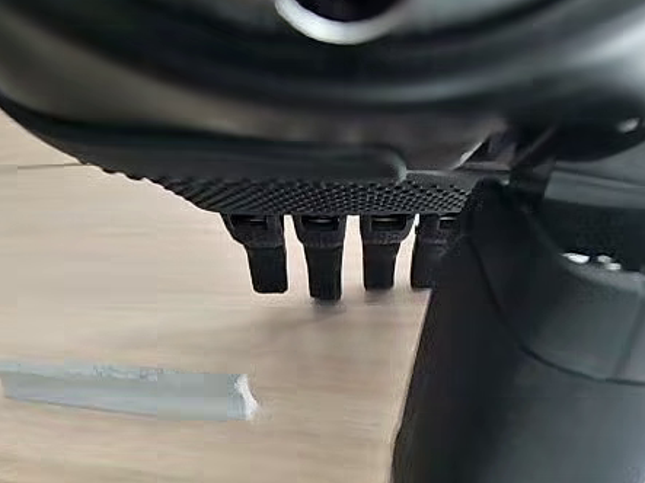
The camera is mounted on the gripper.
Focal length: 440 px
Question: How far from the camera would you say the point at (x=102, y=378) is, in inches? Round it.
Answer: 5in

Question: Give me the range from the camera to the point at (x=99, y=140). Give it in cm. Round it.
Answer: 7cm

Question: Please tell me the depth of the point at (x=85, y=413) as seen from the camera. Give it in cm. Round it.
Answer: 13cm

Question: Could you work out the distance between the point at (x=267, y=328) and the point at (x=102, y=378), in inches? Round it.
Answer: 2in

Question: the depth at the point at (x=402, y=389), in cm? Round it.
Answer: 11cm

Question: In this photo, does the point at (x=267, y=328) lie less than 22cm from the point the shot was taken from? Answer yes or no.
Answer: Yes

